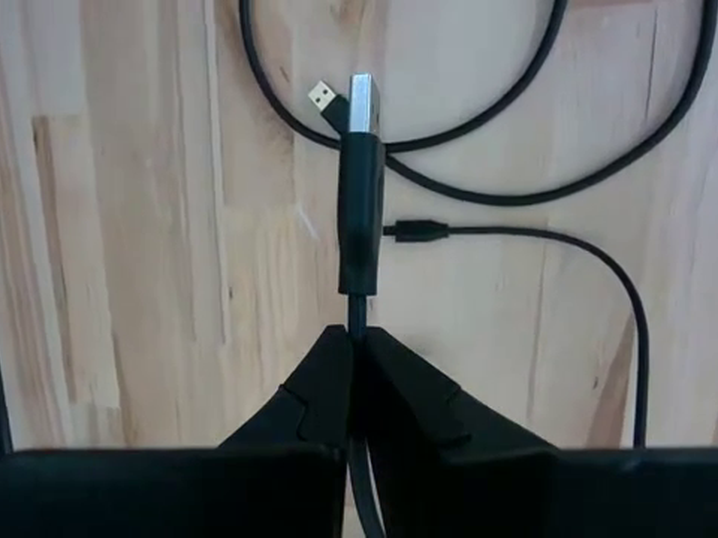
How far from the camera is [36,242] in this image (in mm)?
328

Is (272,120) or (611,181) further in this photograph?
(272,120)

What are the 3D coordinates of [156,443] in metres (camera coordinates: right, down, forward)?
(-0.149, 0.128, 0.345)

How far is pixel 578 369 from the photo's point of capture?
0.912ft

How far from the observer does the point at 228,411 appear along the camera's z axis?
1.072 feet

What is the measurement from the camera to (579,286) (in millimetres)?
269

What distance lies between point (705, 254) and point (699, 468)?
0.26 m

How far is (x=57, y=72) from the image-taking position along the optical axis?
296mm

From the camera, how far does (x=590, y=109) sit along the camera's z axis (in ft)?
0.82

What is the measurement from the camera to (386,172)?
27.4 cm

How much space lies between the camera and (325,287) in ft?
0.97

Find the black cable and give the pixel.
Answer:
[353, 313]

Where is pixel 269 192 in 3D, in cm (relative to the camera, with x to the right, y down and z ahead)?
(-5.4, -4.6, 28.8)

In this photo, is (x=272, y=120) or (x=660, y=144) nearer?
(x=660, y=144)

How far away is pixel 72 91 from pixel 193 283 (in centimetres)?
14.7

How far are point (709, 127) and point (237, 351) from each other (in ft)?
0.93

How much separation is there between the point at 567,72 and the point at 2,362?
0.43m
